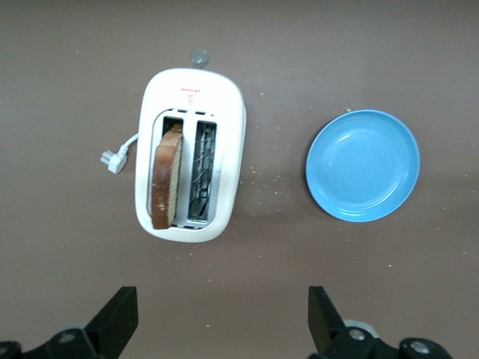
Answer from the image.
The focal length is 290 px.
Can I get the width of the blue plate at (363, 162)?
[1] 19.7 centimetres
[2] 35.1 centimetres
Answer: 1
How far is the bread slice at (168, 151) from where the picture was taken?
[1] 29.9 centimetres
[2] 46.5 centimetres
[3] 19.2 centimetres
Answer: 1
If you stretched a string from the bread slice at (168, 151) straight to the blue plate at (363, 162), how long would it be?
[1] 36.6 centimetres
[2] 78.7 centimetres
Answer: 1
